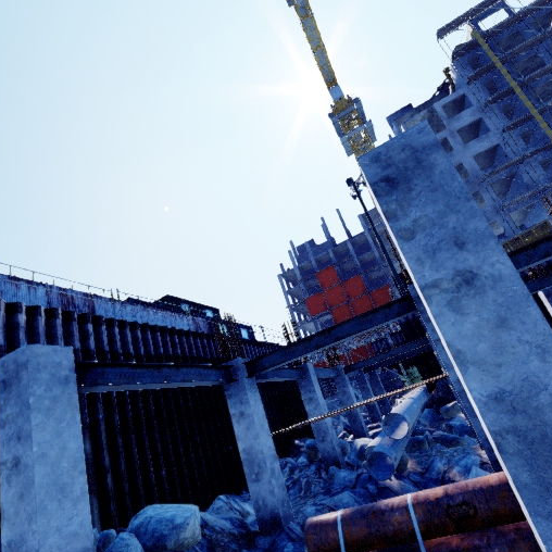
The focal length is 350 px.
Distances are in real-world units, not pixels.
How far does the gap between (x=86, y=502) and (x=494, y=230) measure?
159ft

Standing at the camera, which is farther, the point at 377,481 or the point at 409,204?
the point at 377,481

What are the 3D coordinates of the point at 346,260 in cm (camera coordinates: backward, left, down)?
(-6764, -1372, -288)

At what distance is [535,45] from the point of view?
39.7m

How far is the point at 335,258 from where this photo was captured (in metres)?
74.1

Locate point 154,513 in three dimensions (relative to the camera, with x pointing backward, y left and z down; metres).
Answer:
(-6.36, 2.28, 4.49)

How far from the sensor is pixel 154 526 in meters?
5.97

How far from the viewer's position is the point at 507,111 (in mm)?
41984

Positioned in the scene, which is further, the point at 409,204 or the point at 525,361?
the point at 409,204

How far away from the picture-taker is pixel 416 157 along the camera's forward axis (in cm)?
280

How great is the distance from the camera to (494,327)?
7.45 ft

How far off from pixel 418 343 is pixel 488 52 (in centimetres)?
4027

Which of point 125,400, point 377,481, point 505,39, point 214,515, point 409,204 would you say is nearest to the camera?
point 409,204

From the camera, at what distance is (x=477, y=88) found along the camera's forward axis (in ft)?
131

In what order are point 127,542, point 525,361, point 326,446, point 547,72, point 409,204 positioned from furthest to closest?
point 547,72, point 326,446, point 127,542, point 409,204, point 525,361

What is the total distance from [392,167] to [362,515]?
576cm

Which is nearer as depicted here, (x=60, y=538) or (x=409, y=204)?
(x=409, y=204)

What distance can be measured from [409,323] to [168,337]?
16.5 metres

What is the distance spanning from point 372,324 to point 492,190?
38586 millimetres

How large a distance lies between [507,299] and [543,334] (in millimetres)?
292

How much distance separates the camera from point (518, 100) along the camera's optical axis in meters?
39.3

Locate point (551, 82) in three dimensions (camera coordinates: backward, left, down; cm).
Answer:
(-3961, -3100, -2166)

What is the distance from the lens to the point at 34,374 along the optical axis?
4.24m
